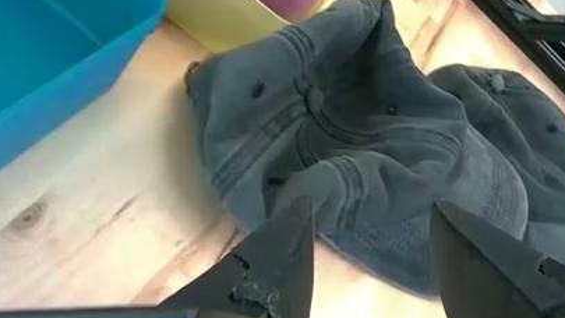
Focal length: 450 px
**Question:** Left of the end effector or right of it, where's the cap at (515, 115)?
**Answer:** right

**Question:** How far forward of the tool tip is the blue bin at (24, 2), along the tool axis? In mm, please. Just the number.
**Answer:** 165

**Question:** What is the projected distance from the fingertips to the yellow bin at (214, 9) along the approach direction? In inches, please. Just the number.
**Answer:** 7.5

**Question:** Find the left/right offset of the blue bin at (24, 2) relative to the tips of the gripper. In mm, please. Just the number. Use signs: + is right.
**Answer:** -186

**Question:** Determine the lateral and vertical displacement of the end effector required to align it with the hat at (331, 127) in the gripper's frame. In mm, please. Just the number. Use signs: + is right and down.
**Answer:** -14, 35

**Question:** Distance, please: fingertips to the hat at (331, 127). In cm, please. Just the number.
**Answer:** 17.9

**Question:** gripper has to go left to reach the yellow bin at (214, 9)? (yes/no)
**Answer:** Yes

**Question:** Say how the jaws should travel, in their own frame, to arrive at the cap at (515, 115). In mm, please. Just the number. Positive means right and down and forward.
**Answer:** 141, 56, 273

